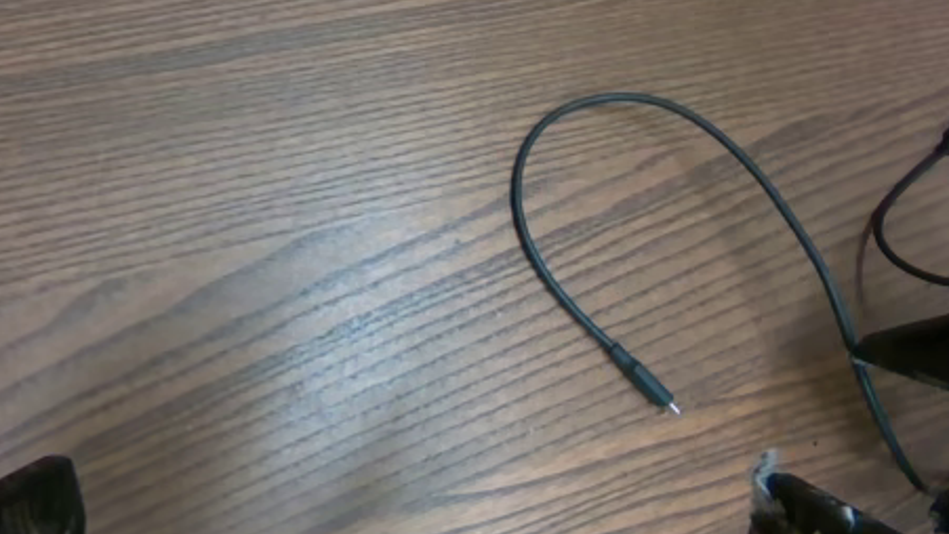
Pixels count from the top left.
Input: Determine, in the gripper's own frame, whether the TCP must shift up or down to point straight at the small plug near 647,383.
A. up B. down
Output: B.
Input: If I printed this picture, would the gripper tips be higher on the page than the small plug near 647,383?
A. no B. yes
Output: A.
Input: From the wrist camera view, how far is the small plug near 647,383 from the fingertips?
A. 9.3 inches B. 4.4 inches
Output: A.
